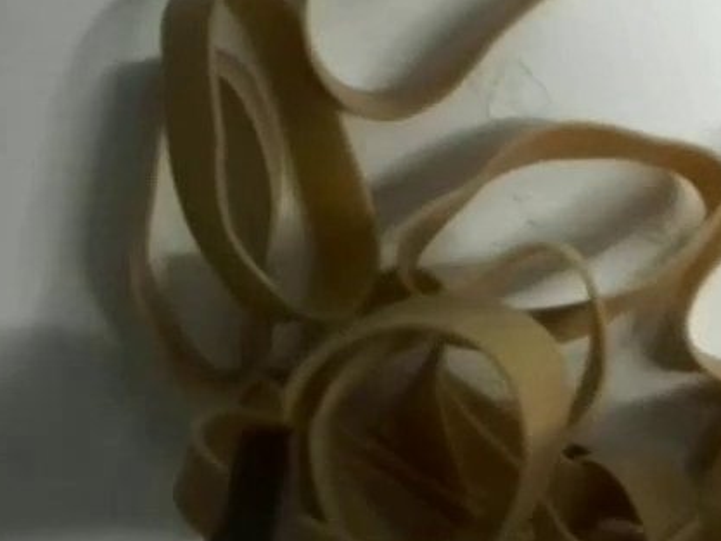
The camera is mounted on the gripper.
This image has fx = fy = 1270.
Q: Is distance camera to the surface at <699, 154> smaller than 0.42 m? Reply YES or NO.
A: YES
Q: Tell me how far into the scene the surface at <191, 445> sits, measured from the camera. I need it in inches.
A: I'd estimate 8.2 in.
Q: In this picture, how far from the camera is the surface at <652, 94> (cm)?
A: About 19.9 cm.
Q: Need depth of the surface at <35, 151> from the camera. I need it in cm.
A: Around 20.1 cm.
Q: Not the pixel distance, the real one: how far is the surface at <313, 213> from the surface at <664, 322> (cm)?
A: About 6.2 cm, straight-line.
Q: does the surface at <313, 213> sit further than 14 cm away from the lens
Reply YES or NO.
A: YES
